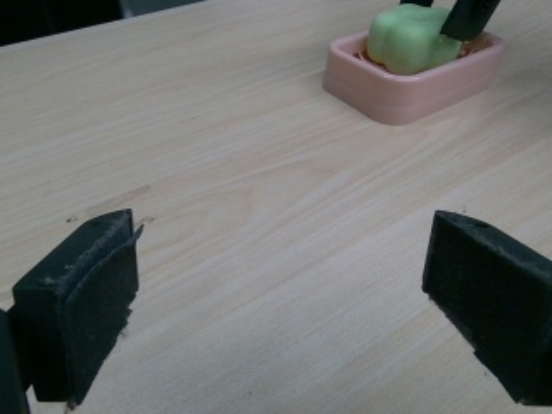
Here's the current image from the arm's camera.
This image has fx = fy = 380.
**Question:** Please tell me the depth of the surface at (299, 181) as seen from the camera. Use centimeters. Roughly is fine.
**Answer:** About 23 centimeters from the camera.

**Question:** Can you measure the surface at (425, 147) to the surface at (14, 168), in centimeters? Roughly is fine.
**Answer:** Looks like 28 centimeters.

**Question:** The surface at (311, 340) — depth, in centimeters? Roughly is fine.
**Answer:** 16 centimeters, roughly.

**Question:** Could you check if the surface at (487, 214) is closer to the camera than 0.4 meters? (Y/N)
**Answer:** Y

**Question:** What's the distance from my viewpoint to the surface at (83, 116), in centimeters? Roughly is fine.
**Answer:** About 28 centimeters from the camera.

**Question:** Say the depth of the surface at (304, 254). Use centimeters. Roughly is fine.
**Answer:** 19 centimeters.

